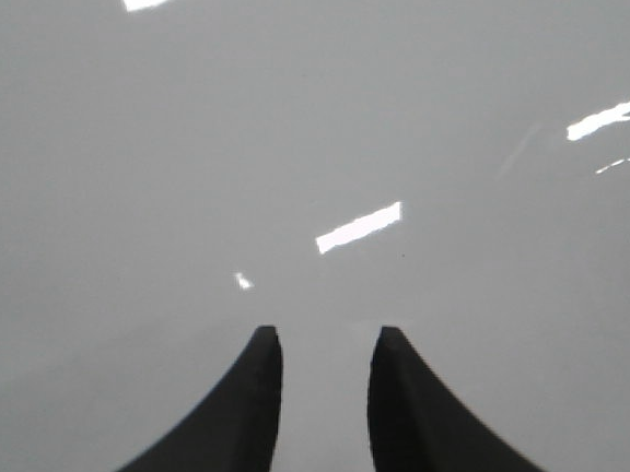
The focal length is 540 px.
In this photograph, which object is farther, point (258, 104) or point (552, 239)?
point (552, 239)

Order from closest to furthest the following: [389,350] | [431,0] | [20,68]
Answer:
[389,350] < [20,68] < [431,0]

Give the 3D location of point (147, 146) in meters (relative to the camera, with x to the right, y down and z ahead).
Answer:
(-0.058, -0.031, 0.186)

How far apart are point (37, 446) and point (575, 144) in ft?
0.747

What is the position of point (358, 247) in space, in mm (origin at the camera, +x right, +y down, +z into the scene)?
(16, 4, 202)

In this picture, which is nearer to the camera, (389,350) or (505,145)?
(389,350)

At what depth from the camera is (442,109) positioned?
20.9 centimetres

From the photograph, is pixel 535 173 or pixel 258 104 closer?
pixel 258 104

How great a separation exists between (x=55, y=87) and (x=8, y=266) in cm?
6.0

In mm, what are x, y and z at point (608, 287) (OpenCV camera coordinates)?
(123, 22, 226)

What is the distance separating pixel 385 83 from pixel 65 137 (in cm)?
11.5

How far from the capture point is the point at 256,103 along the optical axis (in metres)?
0.193

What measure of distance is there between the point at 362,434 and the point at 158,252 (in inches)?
3.87

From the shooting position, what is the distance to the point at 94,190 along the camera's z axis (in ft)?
0.598

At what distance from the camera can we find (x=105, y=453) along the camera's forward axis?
0.183 meters

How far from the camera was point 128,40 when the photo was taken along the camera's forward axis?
0.601ft

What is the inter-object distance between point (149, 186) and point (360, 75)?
0.287ft

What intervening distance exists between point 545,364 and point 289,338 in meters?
0.106

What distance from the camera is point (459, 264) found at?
0.211 meters

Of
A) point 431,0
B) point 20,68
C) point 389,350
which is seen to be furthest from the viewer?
point 431,0

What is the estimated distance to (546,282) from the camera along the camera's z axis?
0.220 metres

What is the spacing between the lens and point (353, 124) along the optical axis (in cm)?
20.2

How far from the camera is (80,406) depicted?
18.2 centimetres
